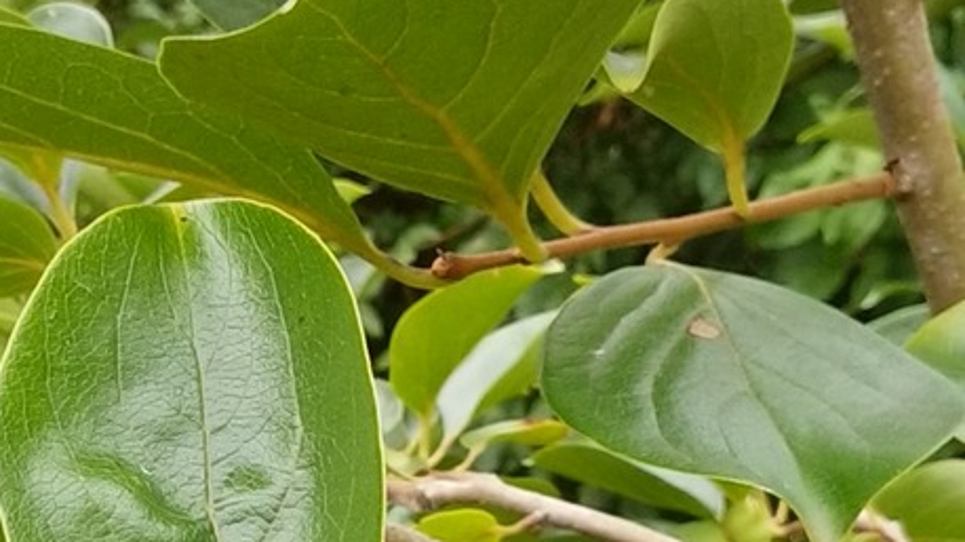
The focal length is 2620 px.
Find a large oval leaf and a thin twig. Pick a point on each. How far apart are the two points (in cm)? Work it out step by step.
Large oval leaf: at (197, 481), depth: about 42.4 cm
Thin twig: at (677, 226), depth: about 56.6 cm
Gap in the image plane: about 11.6 cm
Depth gap = 56.6 - 42.4 = 14.2 cm
Distance = sqrt(gap in the image plane^2 + depth gap^2) = sqrt(11.6^2 + 14.2^2) = 18.3 cm
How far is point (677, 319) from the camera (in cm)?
53.6
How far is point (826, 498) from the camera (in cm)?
47.1
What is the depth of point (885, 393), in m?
0.496
